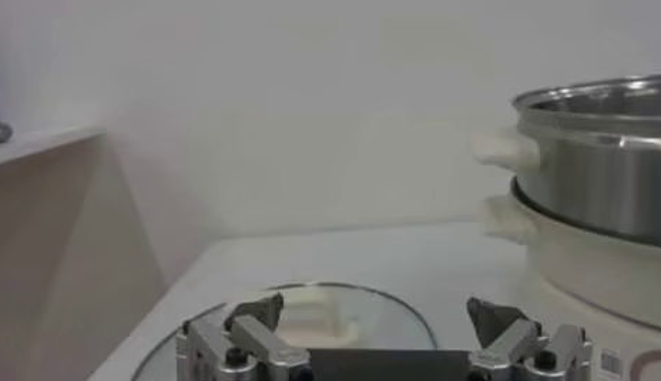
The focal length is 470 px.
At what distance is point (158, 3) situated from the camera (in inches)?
28.54

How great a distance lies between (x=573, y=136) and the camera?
286mm

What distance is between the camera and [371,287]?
22.28 inches

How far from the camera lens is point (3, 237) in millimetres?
881

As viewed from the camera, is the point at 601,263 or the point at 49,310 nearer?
the point at 601,263

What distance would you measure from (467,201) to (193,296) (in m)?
0.429

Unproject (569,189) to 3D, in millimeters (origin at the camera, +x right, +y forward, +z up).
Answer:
(157, 297, 1)

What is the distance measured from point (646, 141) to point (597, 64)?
1.580ft

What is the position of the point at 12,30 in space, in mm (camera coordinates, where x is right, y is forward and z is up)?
(-505, 772, 254)

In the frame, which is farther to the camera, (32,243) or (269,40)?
(32,243)

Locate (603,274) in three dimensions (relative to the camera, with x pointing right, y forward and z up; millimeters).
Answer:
(176, 290, -54)

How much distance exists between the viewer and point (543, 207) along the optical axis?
328 millimetres

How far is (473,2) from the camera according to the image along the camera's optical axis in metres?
0.656

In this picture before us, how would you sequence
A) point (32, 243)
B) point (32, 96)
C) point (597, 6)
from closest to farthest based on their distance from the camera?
point (597, 6)
point (32, 96)
point (32, 243)

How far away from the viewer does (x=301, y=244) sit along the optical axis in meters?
0.721

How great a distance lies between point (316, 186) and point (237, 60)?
9.05 inches

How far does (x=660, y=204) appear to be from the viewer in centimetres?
25.1

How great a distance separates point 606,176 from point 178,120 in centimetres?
65.4

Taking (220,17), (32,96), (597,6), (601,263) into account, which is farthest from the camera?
(32,96)

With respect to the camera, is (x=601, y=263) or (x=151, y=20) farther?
(x=151, y=20)

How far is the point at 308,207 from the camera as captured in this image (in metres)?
0.777

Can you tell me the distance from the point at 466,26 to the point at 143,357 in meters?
0.592

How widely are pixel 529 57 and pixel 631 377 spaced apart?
49.6 centimetres
